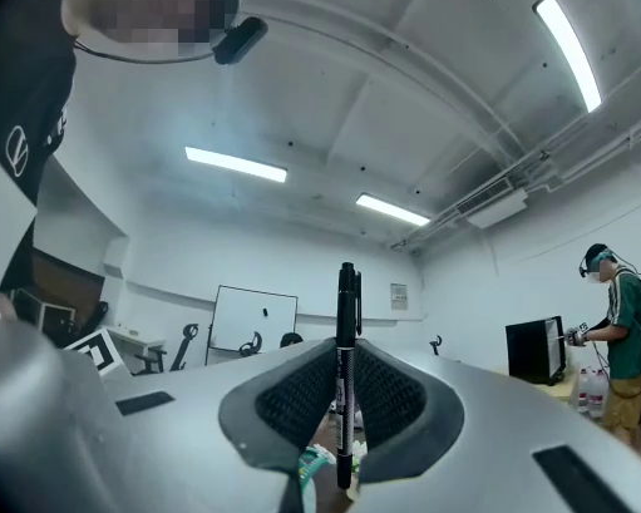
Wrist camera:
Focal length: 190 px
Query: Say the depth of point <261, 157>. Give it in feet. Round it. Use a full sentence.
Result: The camera is separated from point <261, 157> by 9 feet.
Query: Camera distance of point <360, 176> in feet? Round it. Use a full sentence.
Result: Point <360, 176> has a depth from the camera of 9 feet.
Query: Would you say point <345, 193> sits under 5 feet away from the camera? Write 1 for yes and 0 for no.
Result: 0
